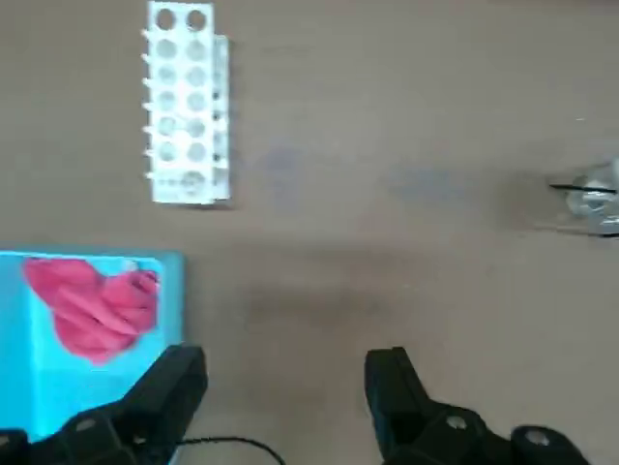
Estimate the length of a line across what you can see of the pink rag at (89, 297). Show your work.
True size ~ 12.9 cm
Edges: (86, 357), (91, 265)
Size in pixels = sqrt((91 - 86)**2 + (357 - 265)**2) = 92 px
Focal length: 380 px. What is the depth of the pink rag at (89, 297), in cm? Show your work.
Distance = focal length * true size / size in pixels = 380 * 12.9 / 92 = 53.3 cm
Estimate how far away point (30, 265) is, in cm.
52.9
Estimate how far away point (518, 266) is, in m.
0.561
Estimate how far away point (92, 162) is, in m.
0.520
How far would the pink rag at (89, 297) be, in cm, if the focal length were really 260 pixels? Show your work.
Distance = focal length * true size / size in pixels = 260 * 12.9 / 92 = 36.5 cm
